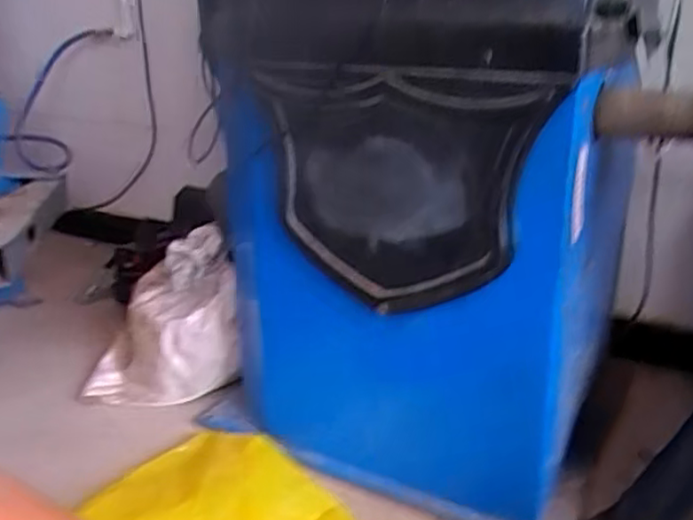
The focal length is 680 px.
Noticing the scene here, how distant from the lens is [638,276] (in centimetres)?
134.6

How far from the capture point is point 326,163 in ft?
3.011

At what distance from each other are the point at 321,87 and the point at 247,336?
61.6 cm

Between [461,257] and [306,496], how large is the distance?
1.503 feet

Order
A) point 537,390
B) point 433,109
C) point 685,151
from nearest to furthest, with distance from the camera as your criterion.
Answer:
1. point 433,109
2. point 537,390
3. point 685,151

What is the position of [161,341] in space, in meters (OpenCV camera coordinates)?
(-0.355, 0.156, 1.316)

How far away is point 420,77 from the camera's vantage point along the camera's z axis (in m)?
0.822

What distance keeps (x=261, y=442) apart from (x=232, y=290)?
308 mm

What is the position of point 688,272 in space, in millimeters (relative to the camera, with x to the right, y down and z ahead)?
(670, 25, 1334)

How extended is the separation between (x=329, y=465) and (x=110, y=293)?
2.796 feet

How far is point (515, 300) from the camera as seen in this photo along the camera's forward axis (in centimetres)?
89.8

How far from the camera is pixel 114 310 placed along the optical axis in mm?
1750

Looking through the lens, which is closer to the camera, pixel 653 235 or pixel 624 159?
pixel 624 159

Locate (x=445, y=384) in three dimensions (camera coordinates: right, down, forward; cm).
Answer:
(15.9, 20.0, 109.5)

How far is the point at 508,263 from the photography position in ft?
2.778

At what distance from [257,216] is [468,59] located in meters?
0.534

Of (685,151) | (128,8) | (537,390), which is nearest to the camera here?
(537,390)

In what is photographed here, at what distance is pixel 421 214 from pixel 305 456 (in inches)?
18.99

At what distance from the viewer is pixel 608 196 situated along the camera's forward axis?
41.96 inches

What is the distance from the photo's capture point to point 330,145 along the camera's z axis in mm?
898

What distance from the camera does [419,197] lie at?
2.868 feet

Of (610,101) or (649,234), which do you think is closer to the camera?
(610,101)
